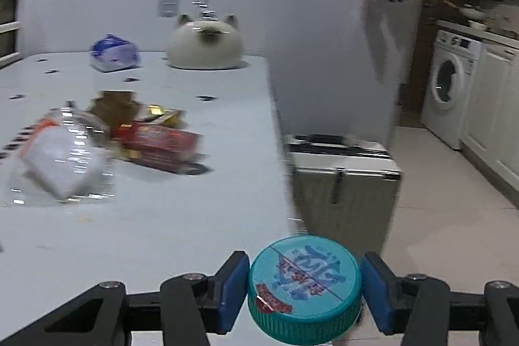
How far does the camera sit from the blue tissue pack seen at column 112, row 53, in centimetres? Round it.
72 cm

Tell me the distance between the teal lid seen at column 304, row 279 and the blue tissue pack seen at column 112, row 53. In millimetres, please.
780 mm

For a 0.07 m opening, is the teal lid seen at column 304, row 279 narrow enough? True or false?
true

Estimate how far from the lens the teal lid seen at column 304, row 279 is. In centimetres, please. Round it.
13 cm

